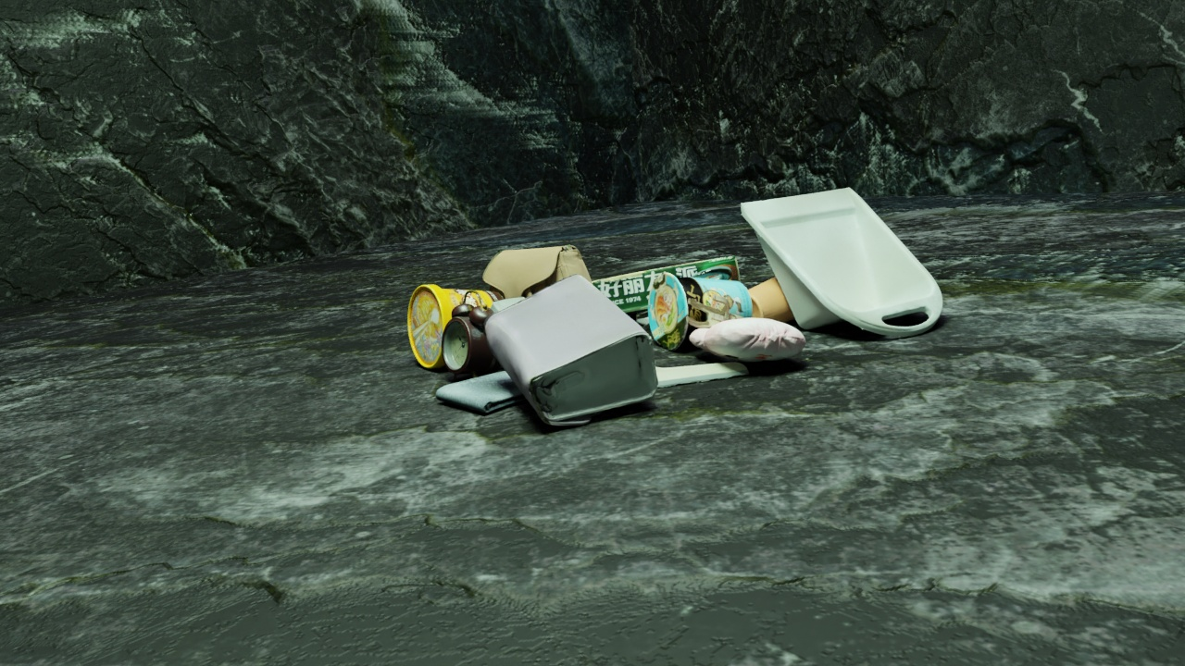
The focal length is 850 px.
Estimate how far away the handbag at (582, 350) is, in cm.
97.2
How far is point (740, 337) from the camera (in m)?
1.04
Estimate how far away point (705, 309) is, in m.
1.14
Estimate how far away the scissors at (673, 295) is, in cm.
129.8
